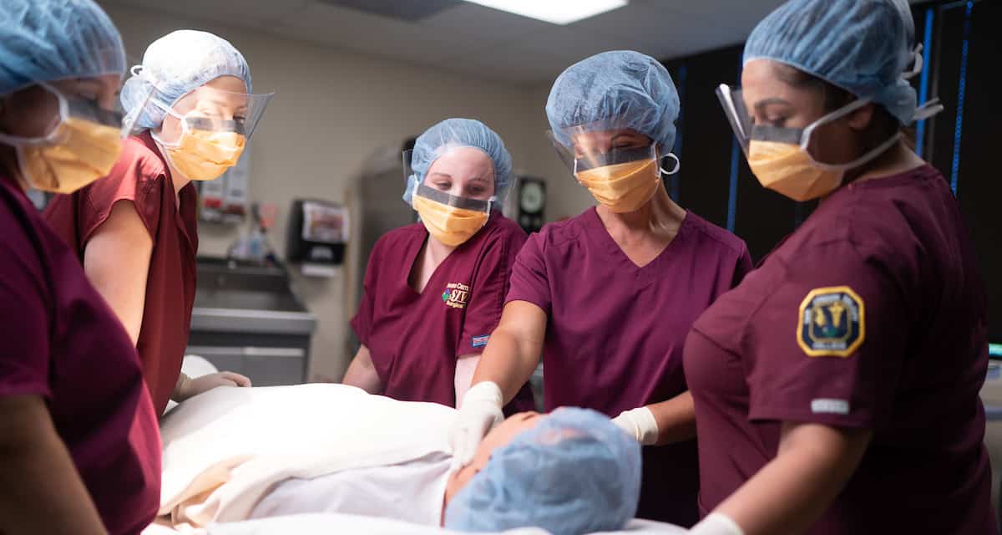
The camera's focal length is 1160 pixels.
Input: Pick the nearer of the yellow surgical mask at (802,169) and the white latex glove at (474,420).
Output: The yellow surgical mask.
Input: Work out how far the white hospital linen at (284,444) is from the camera's viewpoint.
Output: 1.64 meters.
Input: Now determine: the blue surgical cap at (555,479) or the spot at (457,171), which is farther from the camera?
Output: The spot at (457,171).
Input: Kindly provide the distance between the face shield at (791,150) and the white hospital linen at (284,444).
Output: 0.81 meters.
Input: what depth is the spot at (662,333) at
Output: 1.74 meters.
Input: Estimate how far from the lens the face shield at (791,150) is.
Output: 1.34 meters.
